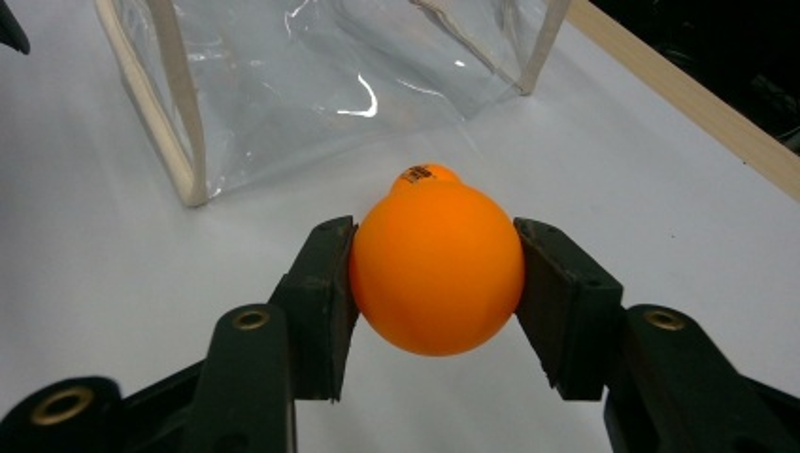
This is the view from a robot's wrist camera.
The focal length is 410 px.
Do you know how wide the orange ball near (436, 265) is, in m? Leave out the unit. 0.033
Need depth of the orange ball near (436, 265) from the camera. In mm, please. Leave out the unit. 70
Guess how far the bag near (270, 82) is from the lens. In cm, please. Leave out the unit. 26.1
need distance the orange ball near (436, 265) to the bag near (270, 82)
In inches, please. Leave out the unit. 9.2
